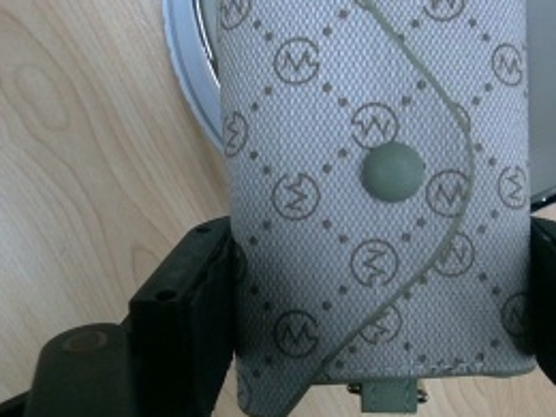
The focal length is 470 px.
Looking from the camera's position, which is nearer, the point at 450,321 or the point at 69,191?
the point at 450,321

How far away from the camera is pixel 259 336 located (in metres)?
0.08

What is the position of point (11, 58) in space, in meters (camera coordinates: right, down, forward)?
(-0.093, -0.053, 0.179)

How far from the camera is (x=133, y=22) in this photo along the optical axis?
0.18m

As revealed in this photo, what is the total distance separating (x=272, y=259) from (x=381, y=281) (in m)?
0.02

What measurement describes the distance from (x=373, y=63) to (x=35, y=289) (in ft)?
0.58

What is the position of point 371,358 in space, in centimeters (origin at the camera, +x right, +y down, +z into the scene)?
(1.6, 2.5, 7.7)

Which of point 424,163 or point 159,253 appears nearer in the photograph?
point 424,163

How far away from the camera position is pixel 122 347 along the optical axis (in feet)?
0.22

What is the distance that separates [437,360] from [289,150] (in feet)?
0.14

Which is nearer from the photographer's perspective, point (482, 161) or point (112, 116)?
point (482, 161)

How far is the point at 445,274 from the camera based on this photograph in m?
0.07

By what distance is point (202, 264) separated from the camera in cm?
7.8

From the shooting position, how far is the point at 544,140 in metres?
0.13

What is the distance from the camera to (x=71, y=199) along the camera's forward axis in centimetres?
19.4

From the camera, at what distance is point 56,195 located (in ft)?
0.63

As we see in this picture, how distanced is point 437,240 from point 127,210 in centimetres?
15.1

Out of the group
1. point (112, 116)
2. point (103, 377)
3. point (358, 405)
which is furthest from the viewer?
point (358, 405)

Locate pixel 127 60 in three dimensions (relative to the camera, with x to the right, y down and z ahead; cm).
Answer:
(-5.6, -5.6, 18.6)

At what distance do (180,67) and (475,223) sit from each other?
0.442 ft

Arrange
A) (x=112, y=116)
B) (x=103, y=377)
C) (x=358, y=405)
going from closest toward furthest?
(x=103, y=377)
(x=112, y=116)
(x=358, y=405)

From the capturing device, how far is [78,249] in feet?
0.65

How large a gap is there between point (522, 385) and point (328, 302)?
25.0cm
